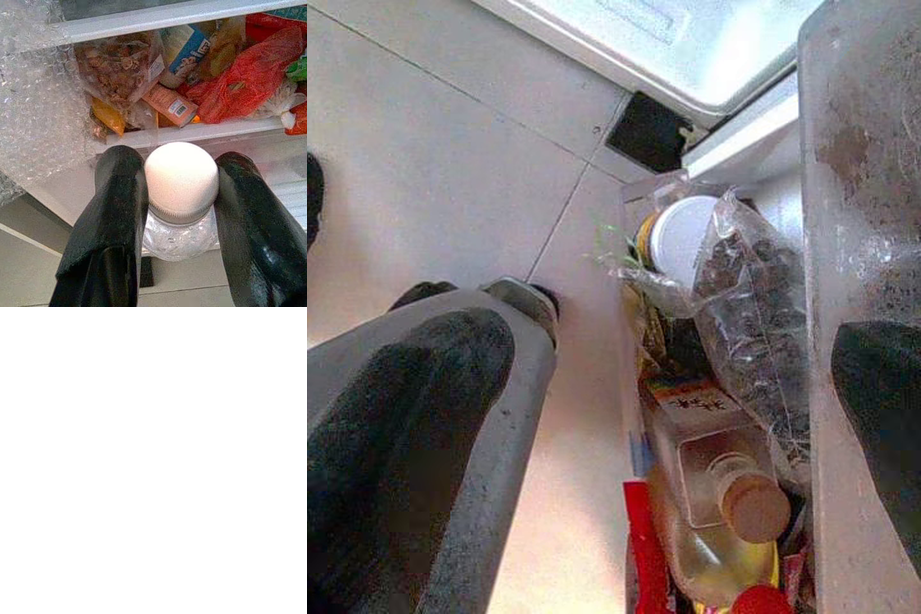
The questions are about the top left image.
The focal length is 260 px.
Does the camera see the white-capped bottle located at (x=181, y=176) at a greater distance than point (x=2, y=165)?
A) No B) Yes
A
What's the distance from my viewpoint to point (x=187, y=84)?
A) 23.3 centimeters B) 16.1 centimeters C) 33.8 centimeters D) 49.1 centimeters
D
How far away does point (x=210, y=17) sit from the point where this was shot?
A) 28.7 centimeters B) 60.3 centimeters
A
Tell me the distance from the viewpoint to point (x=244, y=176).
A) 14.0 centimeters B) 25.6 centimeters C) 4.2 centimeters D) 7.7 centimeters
D
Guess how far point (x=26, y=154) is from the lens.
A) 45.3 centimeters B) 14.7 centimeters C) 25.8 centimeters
C
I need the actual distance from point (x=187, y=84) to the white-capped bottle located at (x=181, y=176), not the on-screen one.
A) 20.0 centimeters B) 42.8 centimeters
B
